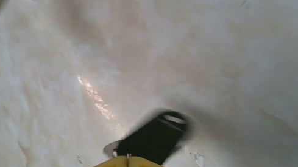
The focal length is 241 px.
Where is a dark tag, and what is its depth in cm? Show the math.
Position in the image: (155, 137)
Endpoints: (143, 124), (167, 158)
Span in pixels = sqrt((167 - 143)^2 + (158 - 124)^2) = 42 px
Physical span ≈ 2.5 cm
Distance from the camera = focal length * physical span / span in pixels = 241 * 2.5 / 42 = 14.3 cm
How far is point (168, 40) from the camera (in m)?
0.151
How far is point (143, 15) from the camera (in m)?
0.158
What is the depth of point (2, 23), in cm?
21.3
